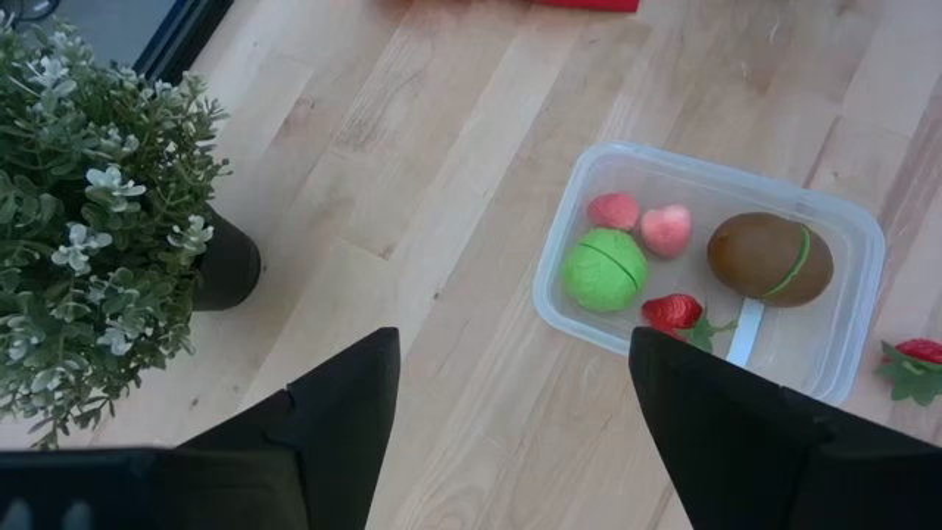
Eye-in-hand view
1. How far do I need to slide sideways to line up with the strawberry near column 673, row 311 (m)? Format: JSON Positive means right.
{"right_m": 0.109}
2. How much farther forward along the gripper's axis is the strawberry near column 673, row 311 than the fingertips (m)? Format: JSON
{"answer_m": 0.164}
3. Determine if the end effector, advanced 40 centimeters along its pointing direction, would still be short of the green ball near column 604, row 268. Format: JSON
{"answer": false}
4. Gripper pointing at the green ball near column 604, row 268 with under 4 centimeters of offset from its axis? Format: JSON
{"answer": false}
